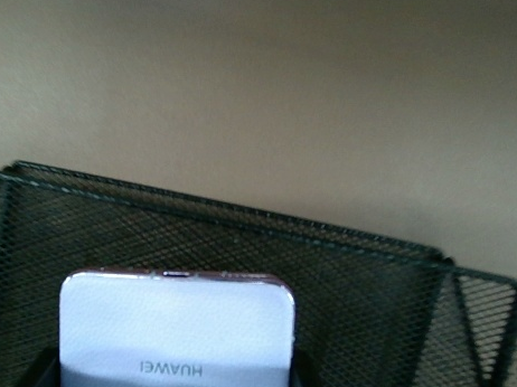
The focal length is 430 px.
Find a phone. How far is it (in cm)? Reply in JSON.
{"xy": [175, 370], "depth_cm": 13.6}
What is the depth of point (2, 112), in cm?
23.0
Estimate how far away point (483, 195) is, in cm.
23.6
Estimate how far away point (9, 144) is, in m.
0.232
